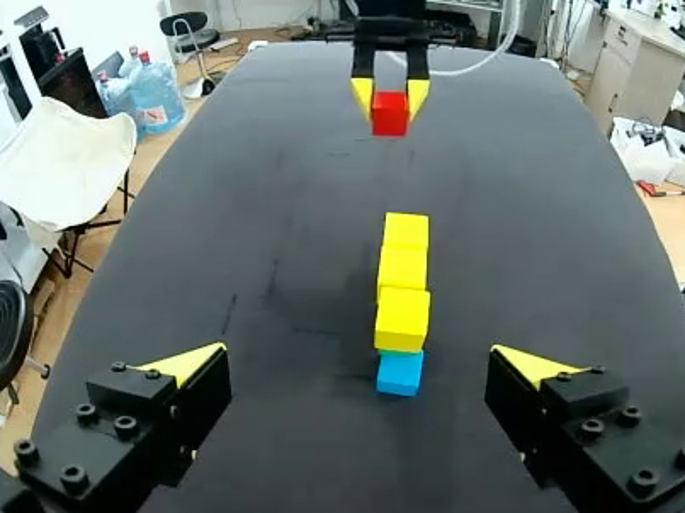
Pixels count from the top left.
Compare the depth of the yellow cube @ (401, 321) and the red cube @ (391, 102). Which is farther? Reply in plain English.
The red cube lies farther out.
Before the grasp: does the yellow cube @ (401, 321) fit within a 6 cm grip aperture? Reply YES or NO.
YES
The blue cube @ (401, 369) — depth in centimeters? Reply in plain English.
Roughly 23.9 cm from the viewpoint.
